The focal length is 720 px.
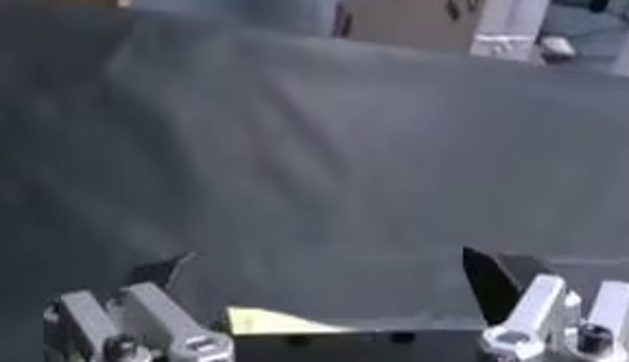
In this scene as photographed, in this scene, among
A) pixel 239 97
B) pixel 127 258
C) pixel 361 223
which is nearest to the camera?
pixel 127 258

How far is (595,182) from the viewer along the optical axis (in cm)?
35.5

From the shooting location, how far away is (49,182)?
289 mm

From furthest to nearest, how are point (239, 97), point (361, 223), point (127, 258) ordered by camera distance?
point (239, 97), point (361, 223), point (127, 258)

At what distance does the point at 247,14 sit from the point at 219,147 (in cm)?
177.0

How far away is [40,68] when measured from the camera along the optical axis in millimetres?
339

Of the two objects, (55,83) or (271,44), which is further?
(271,44)

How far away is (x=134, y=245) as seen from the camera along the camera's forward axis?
0.904 feet

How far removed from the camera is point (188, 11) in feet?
6.483

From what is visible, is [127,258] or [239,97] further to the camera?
[239,97]

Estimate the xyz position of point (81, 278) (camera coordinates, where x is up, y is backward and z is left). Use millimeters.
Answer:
(-34, -261, 83)

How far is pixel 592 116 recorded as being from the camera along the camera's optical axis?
0.396 meters

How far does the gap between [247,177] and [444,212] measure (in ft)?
0.287

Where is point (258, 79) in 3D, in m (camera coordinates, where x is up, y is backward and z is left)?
(0.052, -0.365, 0.029)

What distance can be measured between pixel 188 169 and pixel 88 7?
13.4 centimetres

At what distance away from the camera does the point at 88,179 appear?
0.295 metres

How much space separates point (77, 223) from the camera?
0.912ft

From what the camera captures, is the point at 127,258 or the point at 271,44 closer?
the point at 127,258

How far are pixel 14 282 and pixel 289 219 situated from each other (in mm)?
107

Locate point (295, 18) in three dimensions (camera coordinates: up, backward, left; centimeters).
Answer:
(47.4, -205.4, 5.6)

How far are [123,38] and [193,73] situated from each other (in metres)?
0.044

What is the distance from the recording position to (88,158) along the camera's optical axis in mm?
304

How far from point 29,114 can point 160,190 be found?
0.073 meters
